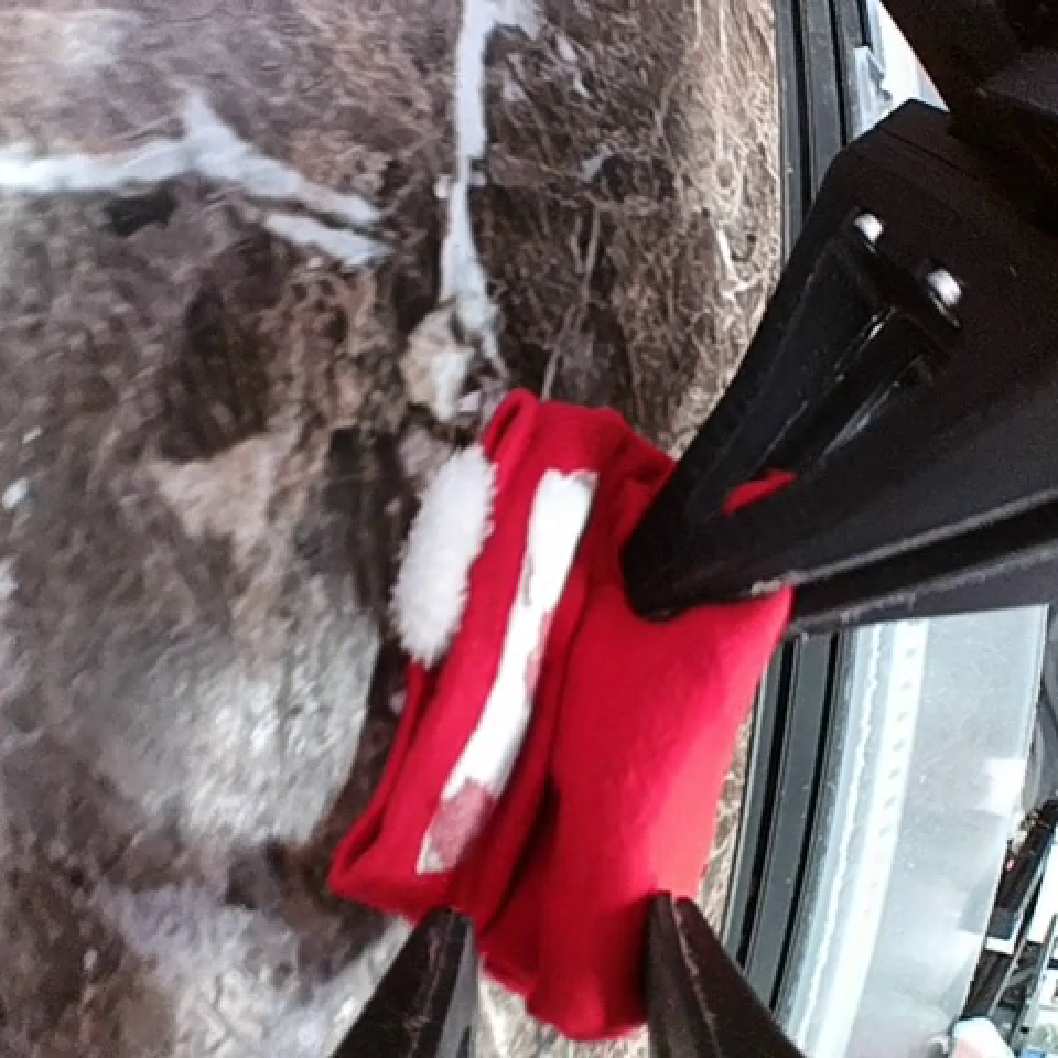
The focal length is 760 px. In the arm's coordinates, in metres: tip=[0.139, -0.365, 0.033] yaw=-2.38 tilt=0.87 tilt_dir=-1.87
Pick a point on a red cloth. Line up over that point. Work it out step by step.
Red cloth: at (598, 825)
Going straight down, the gripper lands at: (559, 926)
Error right in the image ≈ 0.003 m
Error up in the image ≈ 0.015 m
Image right, in the arm's axes = (cos(yaw), sin(yaw)) = (cos(-2.38), sin(-2.38)) = (-0.724, -0.690)
Image up, in the arm's axes = (-sin(yaw), cos(yaw)) = (0.690, -0.724)
Move = error right × image right + error up × image up = 0.003 × (-0.724, -0.690) + 0.015 × (0.690, -0.724) = (0.008, -0.013) m
New position = tip + move = (0.139, -0.365) + (0.008, -0.013) = (0.147, -0.378) m
Length of the move = √(0.008² + (-0.013)²) = 0.015 m
Already lined up (within 0.02 m)? 0.015 < 0.02, so yes
